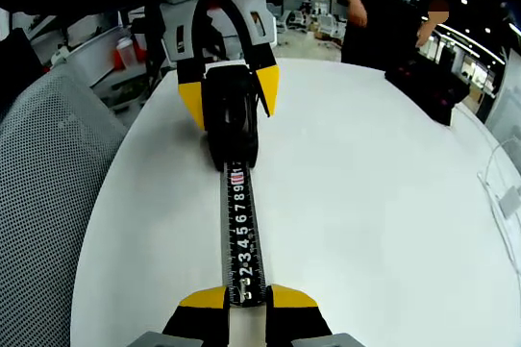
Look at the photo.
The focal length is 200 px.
- range to the tape measure at (244, 278): 0.12 meters
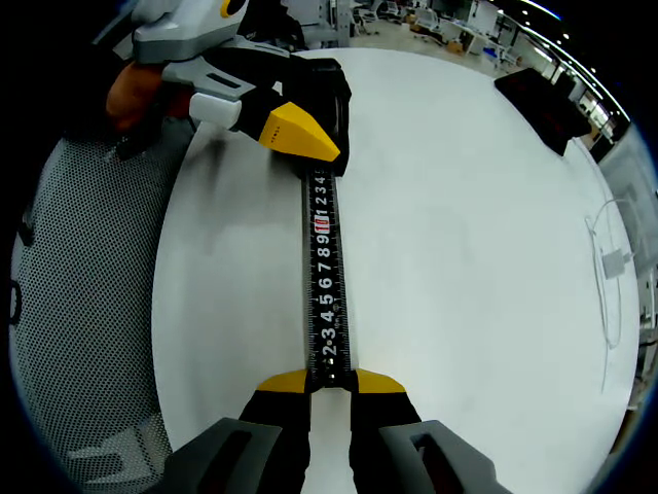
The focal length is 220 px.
- range to the tape measure at (330, 365): 0.11 meters
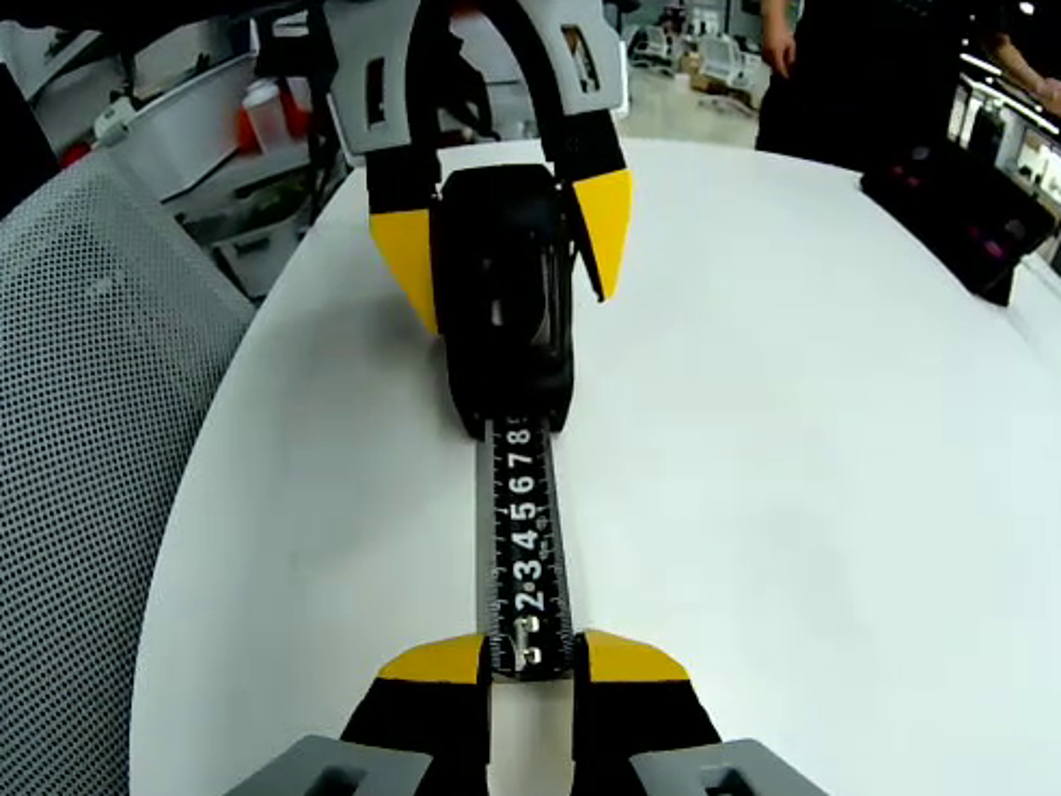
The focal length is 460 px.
- range to the tape measure at (531, 635): 0.11 meters
